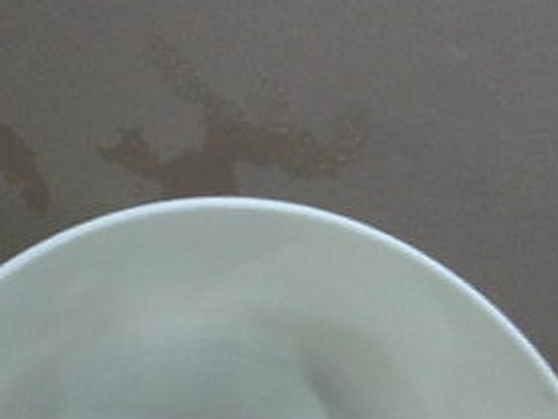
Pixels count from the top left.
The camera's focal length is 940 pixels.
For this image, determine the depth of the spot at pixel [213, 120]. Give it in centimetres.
roughly 19.8 centimetres
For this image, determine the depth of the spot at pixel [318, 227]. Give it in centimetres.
roughly 15.5 centimetres
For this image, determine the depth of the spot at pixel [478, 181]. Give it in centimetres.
roughly 20.9 centimetres
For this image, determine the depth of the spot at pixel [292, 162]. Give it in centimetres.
roughly 20.0 centimetres
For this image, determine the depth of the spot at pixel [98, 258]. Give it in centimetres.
roughly 15.0 centimetres
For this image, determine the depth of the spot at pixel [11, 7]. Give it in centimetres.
roughly 19.4 centimetres
